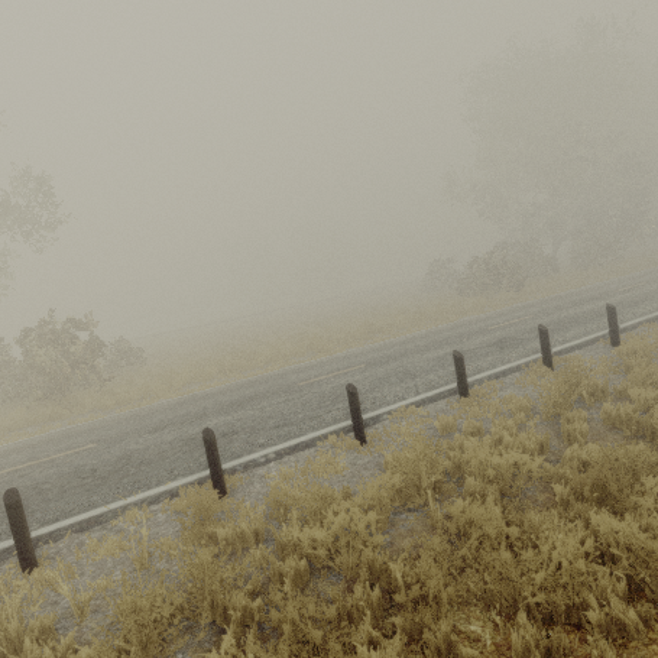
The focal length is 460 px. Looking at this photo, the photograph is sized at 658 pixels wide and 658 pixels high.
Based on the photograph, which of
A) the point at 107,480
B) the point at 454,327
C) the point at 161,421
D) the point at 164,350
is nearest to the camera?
the point at 107,480

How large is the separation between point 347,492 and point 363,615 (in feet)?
6.06

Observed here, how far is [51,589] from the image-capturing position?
4.95 m

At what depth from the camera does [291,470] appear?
23.3ft

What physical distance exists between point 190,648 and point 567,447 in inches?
216

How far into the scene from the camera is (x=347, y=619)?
3983 millimetres

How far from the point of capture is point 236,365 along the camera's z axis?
58.8 feet

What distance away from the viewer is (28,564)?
5307mm

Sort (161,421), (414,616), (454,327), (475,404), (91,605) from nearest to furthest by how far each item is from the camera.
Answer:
(414,616) → (91,605) → (475,404) → (161,421) → (454,327)

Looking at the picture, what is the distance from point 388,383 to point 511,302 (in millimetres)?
15505

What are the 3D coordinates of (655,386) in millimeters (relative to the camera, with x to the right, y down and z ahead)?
(5410, 994, 8321)

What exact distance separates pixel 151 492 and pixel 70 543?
1.30m

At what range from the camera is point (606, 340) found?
1268cm

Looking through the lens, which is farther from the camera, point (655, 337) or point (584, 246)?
point (584, 246)

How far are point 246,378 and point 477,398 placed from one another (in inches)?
349

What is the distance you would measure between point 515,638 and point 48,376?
17.4 meters

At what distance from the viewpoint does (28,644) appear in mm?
3666

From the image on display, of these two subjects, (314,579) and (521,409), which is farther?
(521,409)

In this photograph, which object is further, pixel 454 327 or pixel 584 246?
pixel 584 246

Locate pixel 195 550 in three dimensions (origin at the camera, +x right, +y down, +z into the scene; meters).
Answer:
(-1.62, 2.67, 5.39)

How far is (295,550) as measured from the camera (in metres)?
4.77

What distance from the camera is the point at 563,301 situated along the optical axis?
65.1ft
